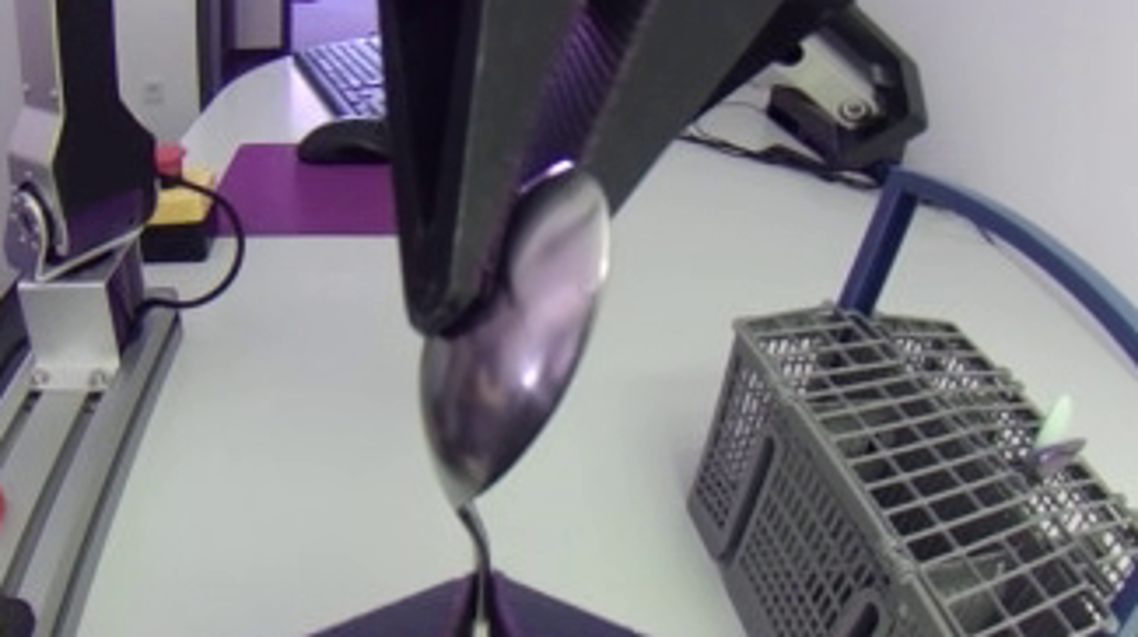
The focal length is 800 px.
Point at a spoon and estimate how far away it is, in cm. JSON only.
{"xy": [516, 334], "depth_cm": 7.7}
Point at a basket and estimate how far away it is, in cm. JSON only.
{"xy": [943, 512], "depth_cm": 26.6}
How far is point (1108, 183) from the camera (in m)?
0.645
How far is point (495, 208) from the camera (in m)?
0.077
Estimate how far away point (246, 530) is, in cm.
39.5
